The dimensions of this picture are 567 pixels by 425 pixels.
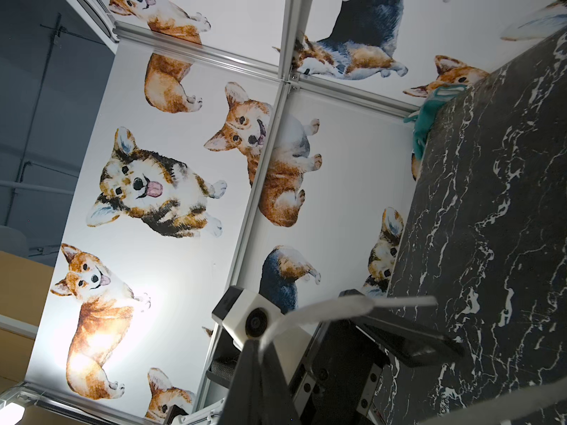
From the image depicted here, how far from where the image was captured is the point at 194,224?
27.62 inches

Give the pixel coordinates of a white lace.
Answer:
(316, 309)

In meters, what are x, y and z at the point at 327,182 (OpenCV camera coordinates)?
(0.127, -0.083, 0.735)

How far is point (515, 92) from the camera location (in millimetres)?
460

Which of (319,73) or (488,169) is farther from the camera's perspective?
(319,73)

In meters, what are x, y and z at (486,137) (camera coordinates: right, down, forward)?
(0.377, -0.131, 0.490)

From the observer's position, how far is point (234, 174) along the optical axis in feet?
2.34

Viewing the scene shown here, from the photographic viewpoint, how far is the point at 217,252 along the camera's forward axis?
2.308 feet

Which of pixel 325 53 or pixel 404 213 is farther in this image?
pixel 404 213

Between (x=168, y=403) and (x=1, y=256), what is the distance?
5.910ft

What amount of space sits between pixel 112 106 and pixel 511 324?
3.315ft

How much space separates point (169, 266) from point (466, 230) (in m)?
0.73

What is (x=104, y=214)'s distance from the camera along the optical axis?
68.2 cm

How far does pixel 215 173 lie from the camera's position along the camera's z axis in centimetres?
70.9

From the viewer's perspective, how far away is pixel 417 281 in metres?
0.56

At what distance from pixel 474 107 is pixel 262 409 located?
2.216 feet

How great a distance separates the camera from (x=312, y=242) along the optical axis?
72.7 cm

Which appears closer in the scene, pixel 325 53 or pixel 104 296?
pixel 325 53
